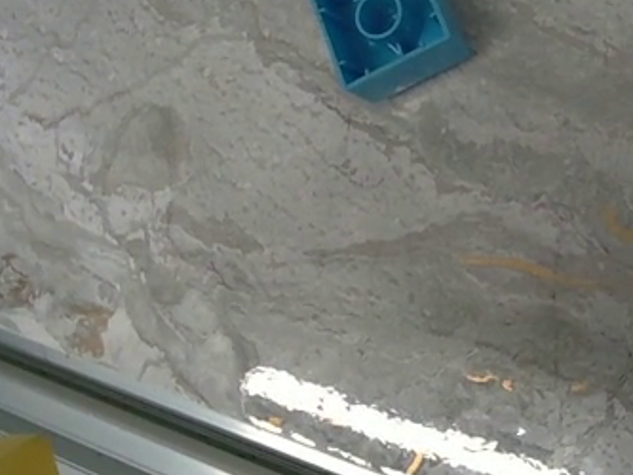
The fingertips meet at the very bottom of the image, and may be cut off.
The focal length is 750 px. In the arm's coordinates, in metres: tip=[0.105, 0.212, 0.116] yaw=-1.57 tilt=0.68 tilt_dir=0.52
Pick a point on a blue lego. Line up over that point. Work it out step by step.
Blue lego: pixel (390, 31)
Where the gripper would land: (577, 373)
Gap right in the image ≈ -0.039 m
Gap up in the image ≈ 0.087 m
Image right, in the arm's axes = (cos(yaw), sin(yaw)) = (cos(-1.57), sin(-1.57)) = (0.001, -1.000)
Image up, in the arm's axes = (-sin(yaw), cos(yaw)) = (1.000, 0.001)
Move = gap right × image right + gap up × image up = -0.039 × (0.001, -1.000) + 0.087 × (1.000, 0.001) = (0.087, 0.039) m
New position = tip + move = (0.105, 0.212) + (0.087, 0.039) = (0.192, 0.251) m
Distance to move = √(0.087² + 0.039²) = 0.095 m
Lined up to begin with (within 0.02 m)? 0.095 ≥ 0.02, so no
